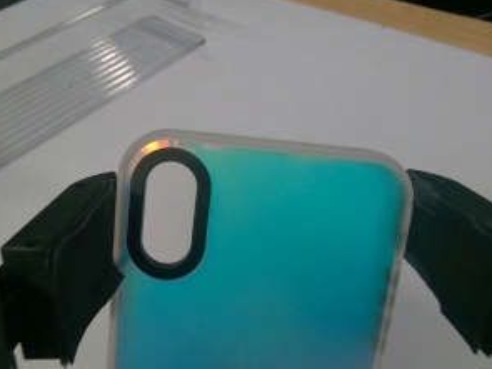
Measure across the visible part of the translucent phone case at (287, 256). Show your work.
True size ≈ 6.5 cm
Edge pixels: (115, 247), (399, 263)
Size in pixels = √((399 - 115)² + (263 - 247)²) = 284 px
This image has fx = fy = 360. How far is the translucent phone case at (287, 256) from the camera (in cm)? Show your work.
Depth = focal length × true size / size in pixels = 360 × 6.5 / 284 = 8.2 cm
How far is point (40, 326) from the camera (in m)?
0.061
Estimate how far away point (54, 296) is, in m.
0.061
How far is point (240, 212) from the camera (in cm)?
7.9
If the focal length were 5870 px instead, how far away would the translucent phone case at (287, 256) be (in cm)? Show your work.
Depth = focal length × true size / size in pixels = 5870 × 6.5 / 284 = 134.3 cm
